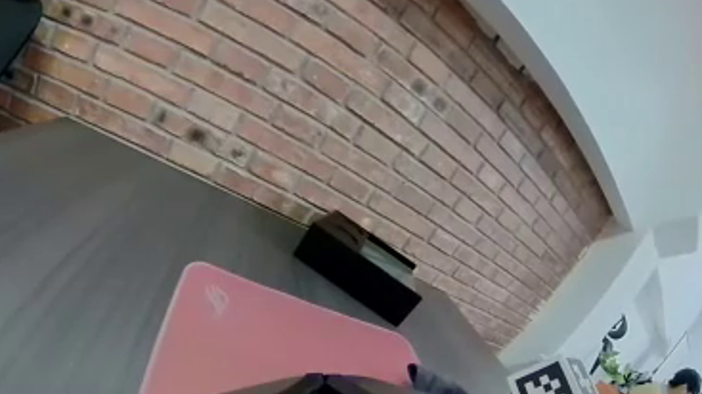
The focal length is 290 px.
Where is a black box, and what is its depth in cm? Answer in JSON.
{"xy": [352, 259], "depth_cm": 52.4}
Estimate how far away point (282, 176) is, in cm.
65.8
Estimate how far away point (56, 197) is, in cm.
29.8
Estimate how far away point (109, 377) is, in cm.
18.4
